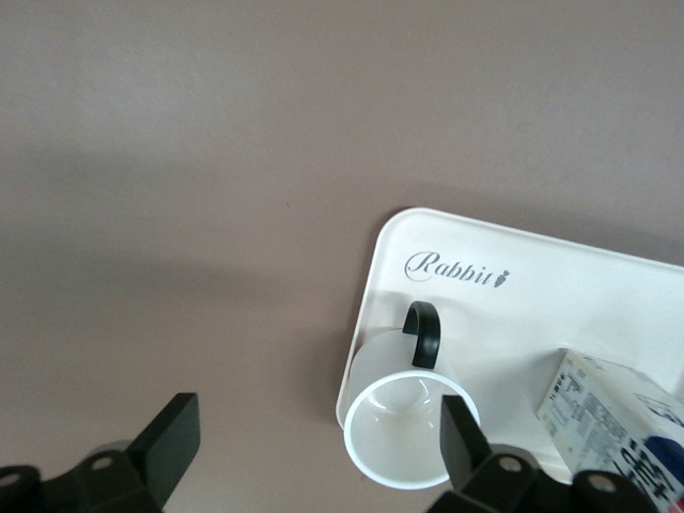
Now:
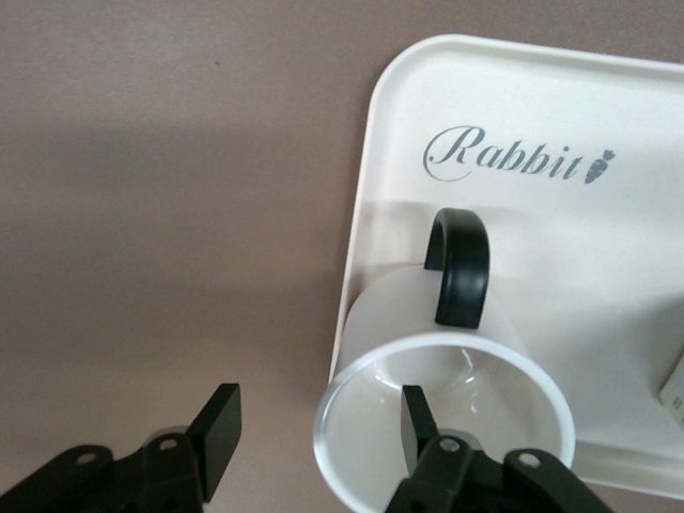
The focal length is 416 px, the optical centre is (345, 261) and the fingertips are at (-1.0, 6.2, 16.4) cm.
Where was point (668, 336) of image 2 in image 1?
[542, 377]
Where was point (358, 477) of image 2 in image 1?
[370, 461]
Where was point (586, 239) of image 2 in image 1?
[494, 318]
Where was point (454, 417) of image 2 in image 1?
[416, 426]
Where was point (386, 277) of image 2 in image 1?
[380, 336]
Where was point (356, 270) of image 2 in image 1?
[361, 331]
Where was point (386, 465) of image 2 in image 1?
[381, 456]
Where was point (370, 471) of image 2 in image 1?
[374, 459]
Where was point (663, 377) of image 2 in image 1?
[538, 402]
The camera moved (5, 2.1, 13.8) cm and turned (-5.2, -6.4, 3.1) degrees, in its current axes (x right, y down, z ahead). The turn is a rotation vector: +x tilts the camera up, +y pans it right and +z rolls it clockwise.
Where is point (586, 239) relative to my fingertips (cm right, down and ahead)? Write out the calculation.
Match in image 1: (494, 318)
Lens distortion: small
Without the rotation = (494, 318) rotated by (5.2, 6.4, -3.1) degrees = (549, 272)
Disparity in x = 549 − 586 = -37 px
Pixels from centre = 549 − 345 = 204 px
Depth = (focal length × move right − pixels from centre × move ahead) / disparity = (416 × 5 − 204 × 13.8) / (-37) = (2080 − 2815.2) / (-37) = -735.2 / (-37) = 19.9 cm
Right of the camera = (x − centre x) × depth / focal length = (586 − 345) × 19.9 / 416 = 11.5 cm
Down from the camera = (y − centre y) × depth / focal length = (239 − 261) × 19.9 / 416 = -1.1 cm
Offset = (right, down, depth) − fingertips = (11.5, -1.1, 19.9) − (-1.0, 6.2, 16.4) = (12.5, -7.3, 3.5) cm
Between the fingers? no
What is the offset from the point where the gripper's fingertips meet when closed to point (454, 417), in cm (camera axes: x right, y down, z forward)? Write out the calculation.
Match in image 1: (416, 426)
Lens distortion: small
Without the rotation = (416, 426) rotated by (5.2, 6.4, -3.1) degrees = (470, 382)
Disparity in y = 382 − 417 = -35 px
Pixels from centre = 382 − 261 = 121 px
Depth = (focal length × move down − pixels from centre × move ahead) / disparity = (416 × 2.1 − 121 × 13.8) / (-35) = (873.6 − 1669.8) / (-35) = -796.2 / (-35) = 22.7 cm
Right of the camera = (x − centre x) × depth / focal length = (454 − 345) × 22.7 / 416 = 5.9 cm
Down from the camera = (y − centre y) × depth / focal length = (417 − 261) × 22.7 / 416 = 8.5 cm
Offset = (right, down, depth) − fingertips = (5.9, 8.5, 22.7) − (-1.0, 6.2, 16.4) = (6.9, 2.3, 6.3) cm
Between the fingers? no
